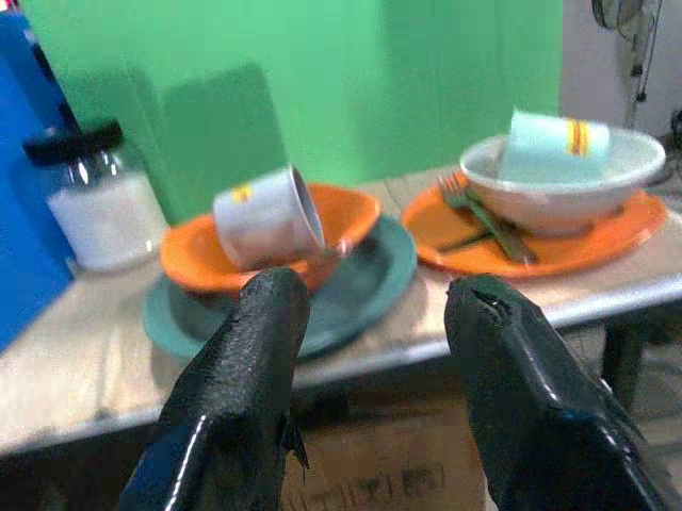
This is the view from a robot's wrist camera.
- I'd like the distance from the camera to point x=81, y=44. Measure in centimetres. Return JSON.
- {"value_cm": 47.0}
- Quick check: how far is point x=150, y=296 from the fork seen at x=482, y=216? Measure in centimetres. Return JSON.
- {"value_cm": 30.5}
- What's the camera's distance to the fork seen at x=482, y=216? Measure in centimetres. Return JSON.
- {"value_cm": 40.7}
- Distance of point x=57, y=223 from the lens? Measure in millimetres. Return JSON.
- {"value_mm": 491}
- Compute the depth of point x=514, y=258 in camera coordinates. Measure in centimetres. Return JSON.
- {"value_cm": 35.2}
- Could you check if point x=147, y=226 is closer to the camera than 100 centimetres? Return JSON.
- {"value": true}
